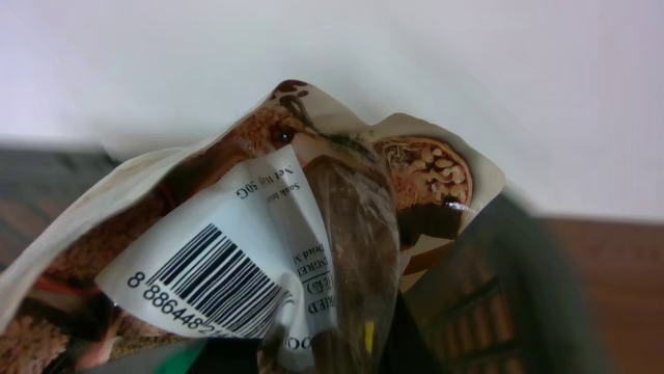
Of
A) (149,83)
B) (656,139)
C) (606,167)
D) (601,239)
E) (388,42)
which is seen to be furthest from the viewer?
(601,239)

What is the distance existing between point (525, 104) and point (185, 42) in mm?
339

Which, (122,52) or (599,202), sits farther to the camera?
(599,202)

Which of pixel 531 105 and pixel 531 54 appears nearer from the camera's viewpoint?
pixel 531 54

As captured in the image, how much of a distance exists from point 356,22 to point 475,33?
0.102 metres

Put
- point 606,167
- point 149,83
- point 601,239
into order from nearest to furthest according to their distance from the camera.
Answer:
point 149,83 → point 606,167 → point 601,239

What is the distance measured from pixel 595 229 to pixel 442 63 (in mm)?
399

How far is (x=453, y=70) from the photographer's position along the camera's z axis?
1.029 feet

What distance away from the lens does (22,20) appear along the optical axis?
0.292 m

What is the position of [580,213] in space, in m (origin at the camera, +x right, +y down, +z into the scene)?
(0.392, 0.044, 0.520)

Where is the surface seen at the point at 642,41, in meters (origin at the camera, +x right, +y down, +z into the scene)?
(0.264, -0.122, 0.282)

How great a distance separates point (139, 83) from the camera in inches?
13.20

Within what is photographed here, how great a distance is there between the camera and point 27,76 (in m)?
0.332

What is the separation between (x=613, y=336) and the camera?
42.0 centimetres

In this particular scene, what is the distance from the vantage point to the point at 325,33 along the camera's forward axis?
286mm

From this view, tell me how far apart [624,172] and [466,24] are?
1.113ft

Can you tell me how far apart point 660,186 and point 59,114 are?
764 mm

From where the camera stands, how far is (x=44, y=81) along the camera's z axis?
336 millimetres

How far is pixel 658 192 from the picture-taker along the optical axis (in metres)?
0.474

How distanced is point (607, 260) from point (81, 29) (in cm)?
68.9

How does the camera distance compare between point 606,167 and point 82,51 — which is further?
point 606,167

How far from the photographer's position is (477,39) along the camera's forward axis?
287mm

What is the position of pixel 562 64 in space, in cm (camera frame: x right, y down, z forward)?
(21.4, -11.0, 30.4)
